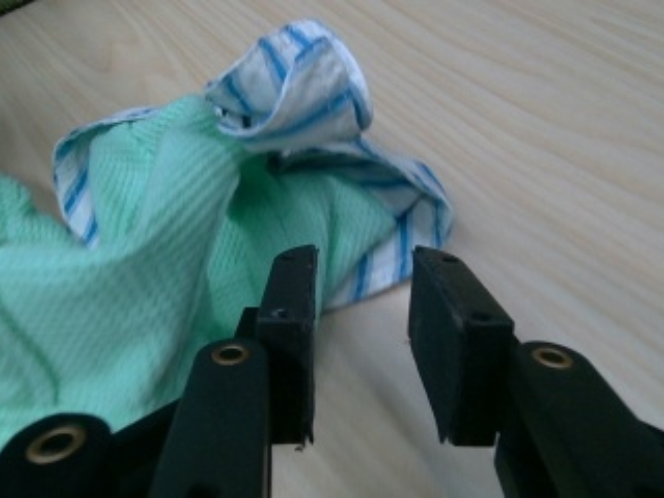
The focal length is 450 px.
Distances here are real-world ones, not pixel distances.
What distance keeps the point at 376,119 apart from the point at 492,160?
5.0 centimetres

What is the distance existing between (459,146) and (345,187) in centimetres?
6.4

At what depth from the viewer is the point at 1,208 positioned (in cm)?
16.6

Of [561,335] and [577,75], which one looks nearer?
[561,335]

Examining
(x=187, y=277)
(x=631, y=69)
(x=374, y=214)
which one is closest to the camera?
(x=187, y=277)

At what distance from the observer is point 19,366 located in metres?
0.099

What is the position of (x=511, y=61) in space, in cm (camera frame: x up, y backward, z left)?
(8.2, -19.9, -7.8)

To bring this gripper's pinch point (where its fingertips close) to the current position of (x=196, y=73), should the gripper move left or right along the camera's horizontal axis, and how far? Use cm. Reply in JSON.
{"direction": "left", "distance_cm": 7.1}

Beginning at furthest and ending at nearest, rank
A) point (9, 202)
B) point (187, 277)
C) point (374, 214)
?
1. point (9, 202)
2. point (374, 214)
3. point (187, 277)

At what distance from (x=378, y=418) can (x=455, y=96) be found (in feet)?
0.439

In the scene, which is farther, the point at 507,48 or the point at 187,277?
the point at 507,48

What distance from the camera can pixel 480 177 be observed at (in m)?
0.171

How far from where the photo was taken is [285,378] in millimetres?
73

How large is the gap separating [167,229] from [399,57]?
15.3 cm

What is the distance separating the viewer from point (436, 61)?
7.98 inches

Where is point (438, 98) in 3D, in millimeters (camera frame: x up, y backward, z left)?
(64, -192, -45)

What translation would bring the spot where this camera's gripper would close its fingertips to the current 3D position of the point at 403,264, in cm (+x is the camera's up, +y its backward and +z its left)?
(0.1, -3.3, -1.7)

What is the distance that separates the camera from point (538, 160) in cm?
17.2

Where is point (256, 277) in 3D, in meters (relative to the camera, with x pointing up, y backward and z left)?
(-0.008, -0.132, 0.022)

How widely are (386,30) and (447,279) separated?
17.0 cm

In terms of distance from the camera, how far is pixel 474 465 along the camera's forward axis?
0.125m

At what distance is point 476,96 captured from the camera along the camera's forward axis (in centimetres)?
19.0

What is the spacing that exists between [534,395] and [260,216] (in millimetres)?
93

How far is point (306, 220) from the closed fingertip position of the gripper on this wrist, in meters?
0.029

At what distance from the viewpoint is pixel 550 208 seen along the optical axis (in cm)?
16.2

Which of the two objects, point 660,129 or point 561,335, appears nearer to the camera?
point 561,335

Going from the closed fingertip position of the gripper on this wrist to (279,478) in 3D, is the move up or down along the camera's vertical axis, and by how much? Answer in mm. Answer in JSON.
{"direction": "down", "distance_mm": 58}
